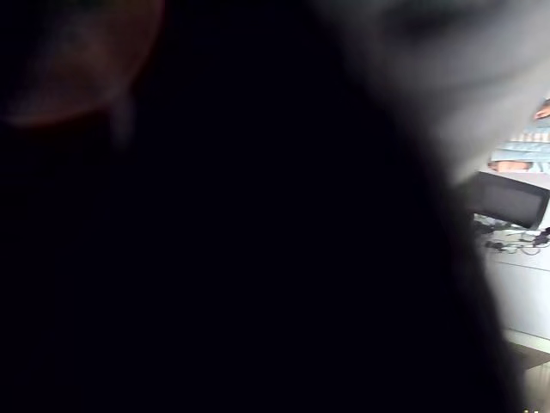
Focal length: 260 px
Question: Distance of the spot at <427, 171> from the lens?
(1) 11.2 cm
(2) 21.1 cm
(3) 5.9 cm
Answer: 3

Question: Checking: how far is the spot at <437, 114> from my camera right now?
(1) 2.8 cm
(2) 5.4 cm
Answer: 2

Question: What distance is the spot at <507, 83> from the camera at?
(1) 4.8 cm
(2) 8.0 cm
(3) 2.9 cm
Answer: 1

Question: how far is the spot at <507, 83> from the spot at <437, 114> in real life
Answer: 1.2 cm

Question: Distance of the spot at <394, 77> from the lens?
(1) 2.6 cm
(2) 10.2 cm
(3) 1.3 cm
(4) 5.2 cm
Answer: 4

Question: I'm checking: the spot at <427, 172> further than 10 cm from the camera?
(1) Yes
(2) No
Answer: 2

